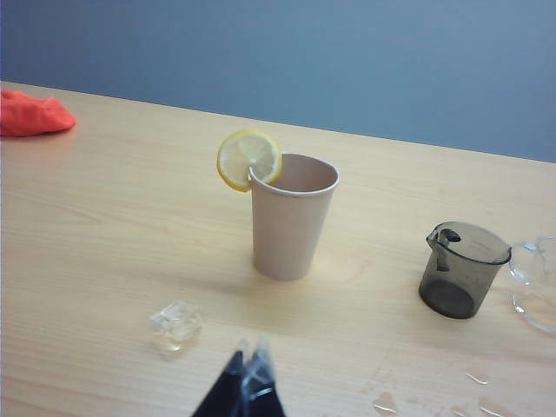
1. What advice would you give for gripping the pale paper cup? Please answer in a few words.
Grip gently to avoid crushing it
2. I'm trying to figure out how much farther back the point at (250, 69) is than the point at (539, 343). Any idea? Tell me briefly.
Just about 0.359m.
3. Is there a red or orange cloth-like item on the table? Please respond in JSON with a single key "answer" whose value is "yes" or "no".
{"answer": "yes"}
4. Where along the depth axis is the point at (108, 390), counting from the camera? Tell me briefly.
Approximately 0.238m.
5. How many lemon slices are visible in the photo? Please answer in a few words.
One lemon slice
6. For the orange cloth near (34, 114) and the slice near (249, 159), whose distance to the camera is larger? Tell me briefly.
It's the orange cloth.
